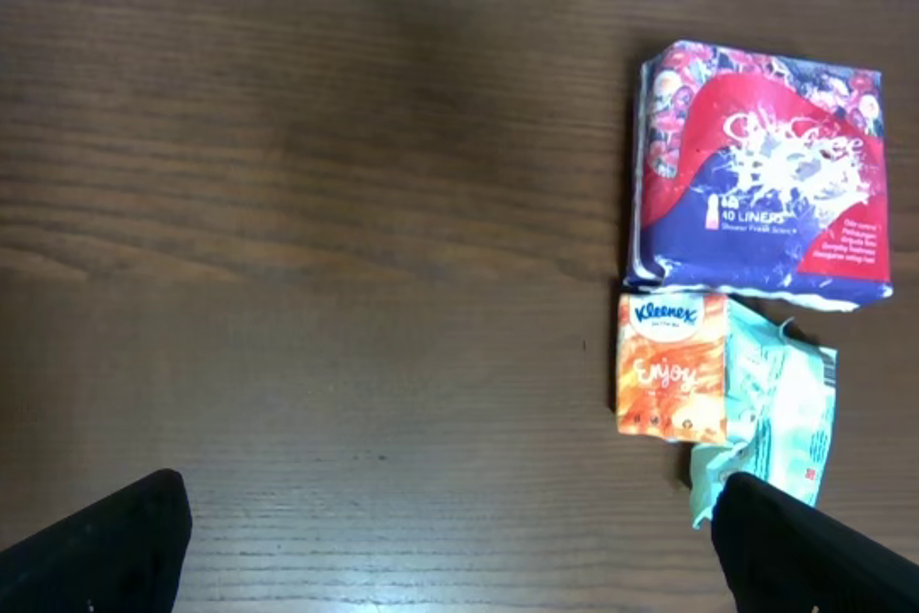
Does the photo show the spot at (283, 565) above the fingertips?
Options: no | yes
no
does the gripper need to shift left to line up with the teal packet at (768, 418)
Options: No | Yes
No
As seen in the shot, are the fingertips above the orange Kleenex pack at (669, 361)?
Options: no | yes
no
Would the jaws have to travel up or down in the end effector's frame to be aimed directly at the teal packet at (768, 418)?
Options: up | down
down
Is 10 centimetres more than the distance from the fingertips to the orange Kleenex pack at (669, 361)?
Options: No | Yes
No
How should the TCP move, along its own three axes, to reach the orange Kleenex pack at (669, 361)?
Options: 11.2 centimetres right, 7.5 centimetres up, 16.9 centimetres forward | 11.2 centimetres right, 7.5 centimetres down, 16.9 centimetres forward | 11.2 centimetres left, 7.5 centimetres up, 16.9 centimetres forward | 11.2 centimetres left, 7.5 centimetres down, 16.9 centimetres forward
11.2 centimetres right, 7.5 centimetres down, 16.9 centimetres forward
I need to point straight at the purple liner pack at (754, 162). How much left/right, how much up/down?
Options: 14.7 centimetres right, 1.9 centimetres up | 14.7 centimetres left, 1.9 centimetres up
14.7 centimetres right, 1.9 centimetres up
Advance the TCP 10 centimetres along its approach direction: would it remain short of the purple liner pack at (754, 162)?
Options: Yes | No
Yes
